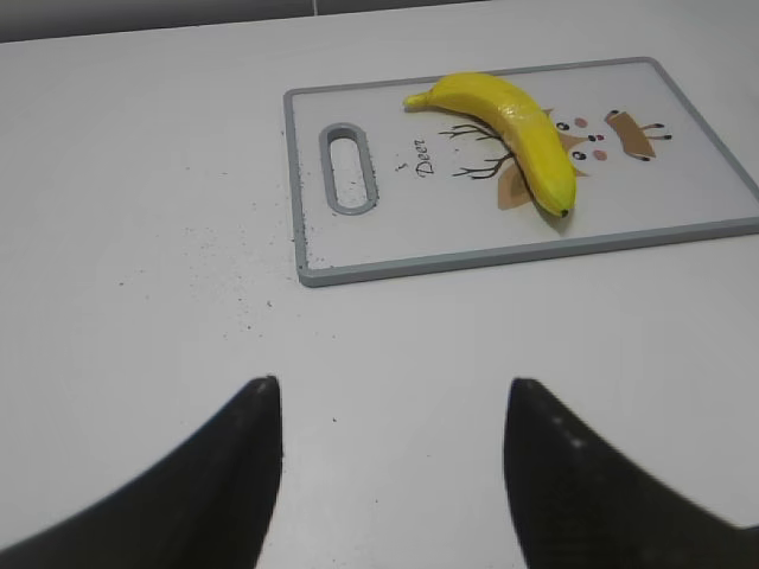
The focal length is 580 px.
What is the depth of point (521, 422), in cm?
10.7
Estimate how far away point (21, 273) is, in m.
0.423
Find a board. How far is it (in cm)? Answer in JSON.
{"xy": [390, 225], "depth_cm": 43.5}
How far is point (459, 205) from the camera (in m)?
0.445
